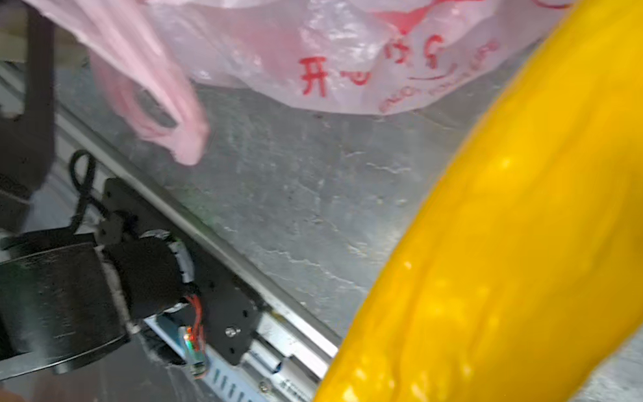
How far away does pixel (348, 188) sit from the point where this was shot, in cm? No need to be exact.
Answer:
It's about 30 centimeters away.
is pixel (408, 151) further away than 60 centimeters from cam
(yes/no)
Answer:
No
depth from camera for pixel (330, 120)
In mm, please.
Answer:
Somewhere near 306 millimeters.
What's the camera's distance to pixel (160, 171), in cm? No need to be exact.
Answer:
About 41 centimeters from the camera.
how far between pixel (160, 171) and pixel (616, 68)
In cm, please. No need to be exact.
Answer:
Looks like 40 centimeters.
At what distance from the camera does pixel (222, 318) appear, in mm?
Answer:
It's about 375 millimeters away.
